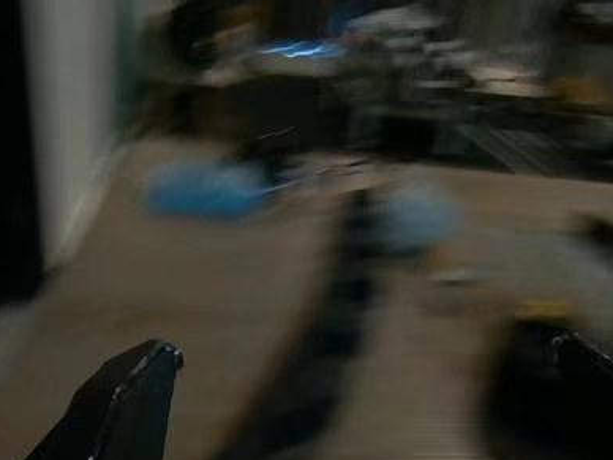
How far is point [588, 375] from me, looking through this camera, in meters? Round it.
0.09
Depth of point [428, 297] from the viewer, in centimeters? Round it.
41
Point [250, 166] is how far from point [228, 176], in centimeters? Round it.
4
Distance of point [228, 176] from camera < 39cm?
No
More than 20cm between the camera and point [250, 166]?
Yes
